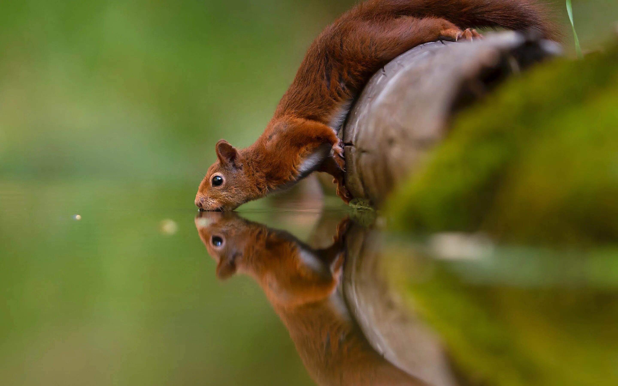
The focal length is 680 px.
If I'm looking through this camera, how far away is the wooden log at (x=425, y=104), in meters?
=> 0.405 m
